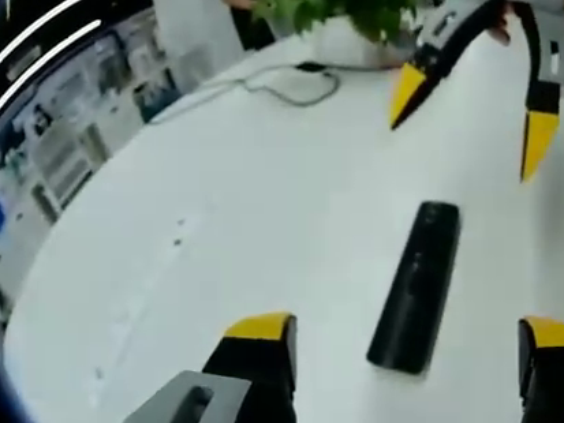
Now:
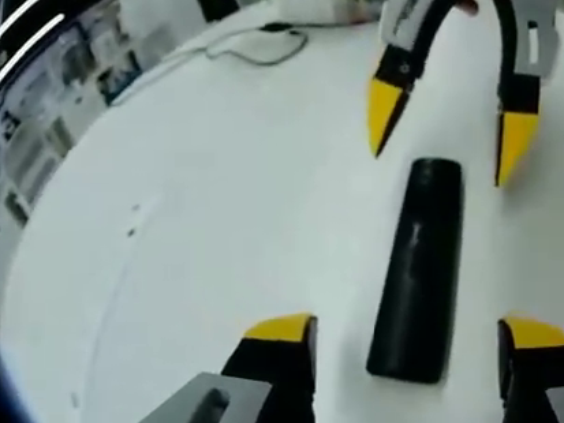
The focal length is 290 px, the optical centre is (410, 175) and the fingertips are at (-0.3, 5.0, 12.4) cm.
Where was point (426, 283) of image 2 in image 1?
[421, 296]
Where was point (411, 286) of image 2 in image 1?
[409, 299]
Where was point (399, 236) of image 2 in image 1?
[404, 261]
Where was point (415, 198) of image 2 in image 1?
[419, 232]
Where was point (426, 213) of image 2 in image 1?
[427, 244]
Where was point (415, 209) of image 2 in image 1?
[418, 241]
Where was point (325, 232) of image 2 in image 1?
[348, 253]
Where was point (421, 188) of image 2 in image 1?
[425, 225]
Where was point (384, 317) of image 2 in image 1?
[385, 320]
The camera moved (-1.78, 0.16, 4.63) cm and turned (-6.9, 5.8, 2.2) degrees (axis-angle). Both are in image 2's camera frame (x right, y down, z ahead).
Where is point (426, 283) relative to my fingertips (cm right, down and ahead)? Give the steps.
In image 1: (421, 296)
Lens distortion: small
Without the rotation = (421, 296) rotated by (6.9, -5.8, -2.2) degrees = (396, 257)
Parallax in x = 396 - 426 = -30 px
Pixels from centre = 396 - 410 = -14 px
Depth = (focal length * move right - pixels from centre * move ahead) / parallax = (290 * (-1.78) - (-14) * 4.63) / (-30) = (-516.2 - (-64.82)) / (-30) = -451.38 / (-30) = 15.0 cm
Right of the camera ~ 0.9 cm
Down from the camera ~ 5.8 cm
Offset = (right, down, depth) - fingertips = (0.9, 5.8, 15.0) - (-0.3, 5.0, 12.4) = (1.2, 0.8, 2.6) cm
Between the fingers? no
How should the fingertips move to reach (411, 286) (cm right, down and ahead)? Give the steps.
In image 1: (409, 299)
Lens distortion: small
Without the rotation = (409, 299) rotated by (6.9, -5.8, -2.2) degrees = (384, 260)
Parallax in x = 384 - 411 = -27 px
Pixels from centre = 384 - 410 = -26 px
Depth = (focal length * move right - pixels from centre * move ahead) / parallax = (290 * (-1.78) - (-26) * 4.63) / (-27) = (-516.2 - (-120.38)) / (-27) = -395.82 / (-27) = 14.7 cm
Right of the camera ~ 0.1 cm
Down from the camera ~ 5.9 cm
Offset = (right, down, depth) - fingertips = (0.1, 5.9, 14.7) - (-0.3, 5.0, 12.4) = (0.4, 0.9, 2.3) cm
Between the fingers? no
